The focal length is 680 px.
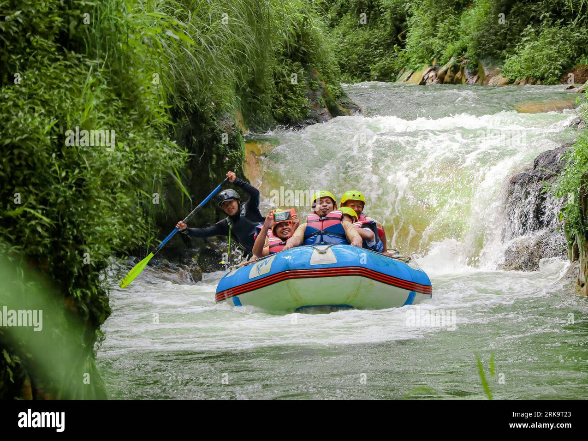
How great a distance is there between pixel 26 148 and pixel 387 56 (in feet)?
78.8

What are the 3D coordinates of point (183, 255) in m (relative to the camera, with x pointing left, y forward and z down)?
(1.50, 9.24, 0.48)

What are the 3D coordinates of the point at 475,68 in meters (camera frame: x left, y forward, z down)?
(-5.18, 19.42, -4.33)

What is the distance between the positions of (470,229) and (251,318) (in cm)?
487

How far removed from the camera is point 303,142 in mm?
12203

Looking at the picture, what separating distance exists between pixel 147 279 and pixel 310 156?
14.3 feet

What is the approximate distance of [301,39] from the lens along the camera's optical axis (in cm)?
1353

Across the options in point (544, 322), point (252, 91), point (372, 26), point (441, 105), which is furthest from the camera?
point (372, 26)

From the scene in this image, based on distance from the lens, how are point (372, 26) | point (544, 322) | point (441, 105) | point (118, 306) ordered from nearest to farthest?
point (544, 322) < point (118, 306) < point (441, 105) < point (372, 26)

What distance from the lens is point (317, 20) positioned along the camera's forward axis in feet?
45.5

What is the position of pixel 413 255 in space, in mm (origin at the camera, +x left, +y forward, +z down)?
(-1751, 9959, 517)

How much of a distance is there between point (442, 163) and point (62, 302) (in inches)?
369

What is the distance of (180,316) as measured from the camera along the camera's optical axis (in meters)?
6.20

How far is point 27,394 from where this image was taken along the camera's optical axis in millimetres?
2306

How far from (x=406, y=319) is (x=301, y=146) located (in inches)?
264

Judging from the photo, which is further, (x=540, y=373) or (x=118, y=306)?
(x=118, y=306)

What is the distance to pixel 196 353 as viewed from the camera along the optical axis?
4.58 meters

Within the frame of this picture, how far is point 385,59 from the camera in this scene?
81.7 ft

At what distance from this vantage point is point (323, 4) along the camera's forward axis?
25.9 metres

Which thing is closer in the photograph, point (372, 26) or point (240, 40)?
point (240, 40)

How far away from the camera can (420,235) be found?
33.4 feet

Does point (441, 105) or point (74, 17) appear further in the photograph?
point (441, 105)

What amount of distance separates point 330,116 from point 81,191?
11.6 meters
